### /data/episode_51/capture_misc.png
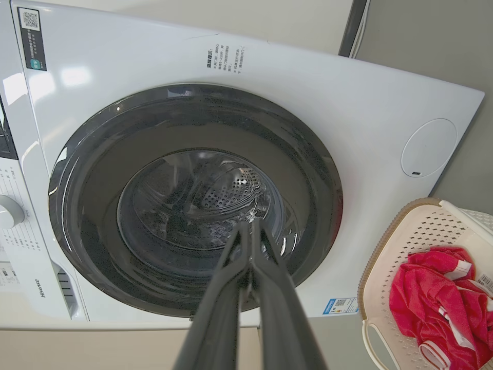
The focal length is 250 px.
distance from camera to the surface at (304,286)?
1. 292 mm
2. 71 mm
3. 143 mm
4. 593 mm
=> 4. 593 mm
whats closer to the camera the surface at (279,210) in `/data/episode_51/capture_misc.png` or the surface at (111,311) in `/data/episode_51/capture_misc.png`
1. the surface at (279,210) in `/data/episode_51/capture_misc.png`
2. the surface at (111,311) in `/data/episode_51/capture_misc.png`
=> 1. the surface at (279,210) in `/data/episode_51/capture_misc.png`
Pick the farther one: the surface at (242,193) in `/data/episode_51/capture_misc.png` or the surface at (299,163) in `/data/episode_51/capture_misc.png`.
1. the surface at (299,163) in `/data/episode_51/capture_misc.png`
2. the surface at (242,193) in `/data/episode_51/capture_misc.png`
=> 2. the surface at (242,193) in `/data/episode_51/capture_misc.png`
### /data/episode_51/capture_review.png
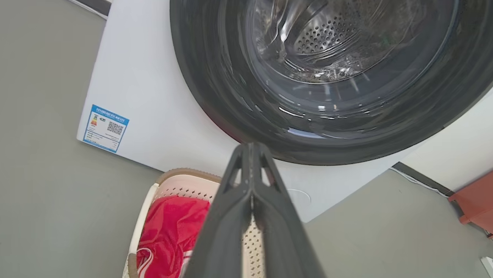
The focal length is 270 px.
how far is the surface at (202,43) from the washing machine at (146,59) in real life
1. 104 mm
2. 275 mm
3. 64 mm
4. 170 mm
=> 1. 104 mm
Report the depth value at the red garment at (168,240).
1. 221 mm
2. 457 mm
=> 2. 457 mm
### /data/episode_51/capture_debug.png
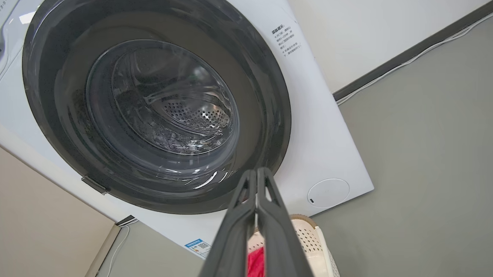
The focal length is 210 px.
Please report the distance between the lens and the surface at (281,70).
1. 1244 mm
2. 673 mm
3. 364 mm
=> 3. 364 mm
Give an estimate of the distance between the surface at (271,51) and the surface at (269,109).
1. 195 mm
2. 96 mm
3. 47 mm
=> 2. 96 mm
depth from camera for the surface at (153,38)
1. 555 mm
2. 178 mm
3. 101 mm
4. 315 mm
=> 4. 315 mm
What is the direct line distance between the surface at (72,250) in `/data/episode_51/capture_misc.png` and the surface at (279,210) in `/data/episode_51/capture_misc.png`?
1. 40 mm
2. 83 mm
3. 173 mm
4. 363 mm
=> 4. 363 mm
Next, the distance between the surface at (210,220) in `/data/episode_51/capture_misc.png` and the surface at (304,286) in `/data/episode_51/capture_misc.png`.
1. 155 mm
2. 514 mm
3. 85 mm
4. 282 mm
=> 4. 282 mm
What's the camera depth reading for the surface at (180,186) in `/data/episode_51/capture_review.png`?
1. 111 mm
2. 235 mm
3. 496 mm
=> 3. 496 mm
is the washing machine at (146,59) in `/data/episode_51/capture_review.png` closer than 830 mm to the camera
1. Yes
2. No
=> 1. Yes
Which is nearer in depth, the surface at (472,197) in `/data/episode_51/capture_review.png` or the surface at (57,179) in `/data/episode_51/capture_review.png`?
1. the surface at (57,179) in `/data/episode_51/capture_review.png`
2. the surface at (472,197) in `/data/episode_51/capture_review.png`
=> 1. the surface at (57,179) in `/data/episode_51/capture_review.png`
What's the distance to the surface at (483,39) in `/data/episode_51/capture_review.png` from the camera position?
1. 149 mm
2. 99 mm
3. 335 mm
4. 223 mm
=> 3. 335 mm
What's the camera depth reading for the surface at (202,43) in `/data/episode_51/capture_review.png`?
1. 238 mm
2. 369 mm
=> 2. 369 mm
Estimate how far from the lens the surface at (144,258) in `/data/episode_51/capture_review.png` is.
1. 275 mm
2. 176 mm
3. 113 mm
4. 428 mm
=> 4. 428 mm
